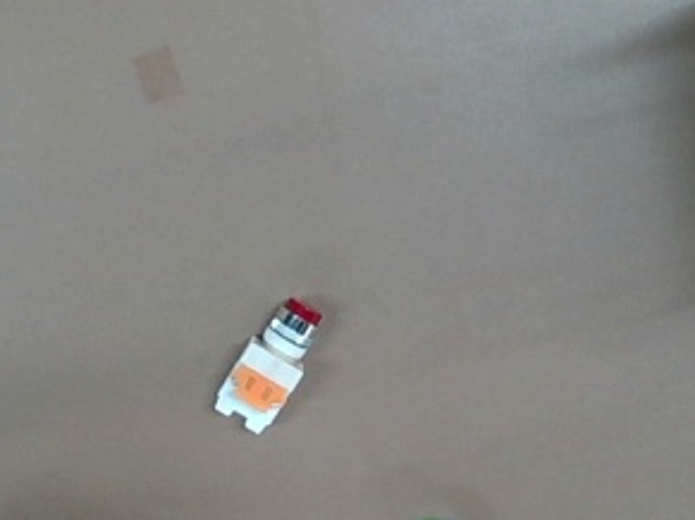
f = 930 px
**Question:** dist the point at (294, 39) to the point at (194, 473) (millimetres)? Use a full sentence.
**Answer:** The distance separating the point at (294, 39) and the point at (194, 473) is roughly 279mm.

**Question:** Between the point at (440, 518) and the point at (643, 494), what's the distance (millimetres)? Use a full sentence.
**Answer:** Taking depth into account, the point at (440, 518) and the point at (643, 494) are 130mm apart.

**Question:** What's the range from the camera to the point at (495, 13) (millimetres)? Use a full sentence.
**Answer:** The point at (495, 13) lies at roughly 572mm from the camera.

**Question:** How far does the point at (643, 494) lie from the point of view of this shot (millimetres)? Use a full sentence.
**Answer:** The scene depth at the point at (643, 494) is 605mm.

**Question:** Please give distance of the point at (495, 13) from the point at (256, 375). [millimetres] Use a full sentence.
**Answer:** The segment joining the point at (495, 13) and the point at (256, 375) has a length of 259mm.

**Question:** the depth at the point at (256, 375) (millimetres)? Use a full sentence.
**Answer:** The point at (256, 375) has a depth from the camera of 554mm.

**Question:** Tell me the distance from the viewpoint to the point at (266, 339). [millimetres] Use a full sentence.
**Answer:** The range from the camera to the point at (266, 339) is 558mm.

